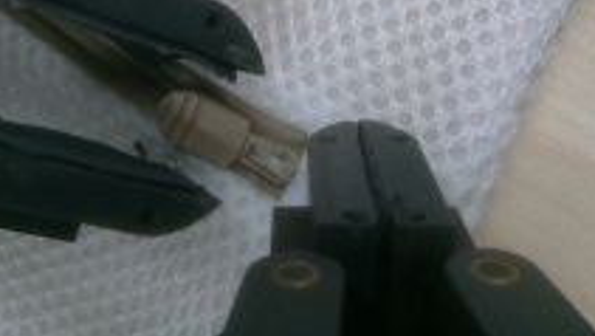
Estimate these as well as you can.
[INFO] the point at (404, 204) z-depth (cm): 7.4
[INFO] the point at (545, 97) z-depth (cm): 11.0
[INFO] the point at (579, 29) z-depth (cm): 10.9
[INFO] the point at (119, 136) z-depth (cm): 12.7
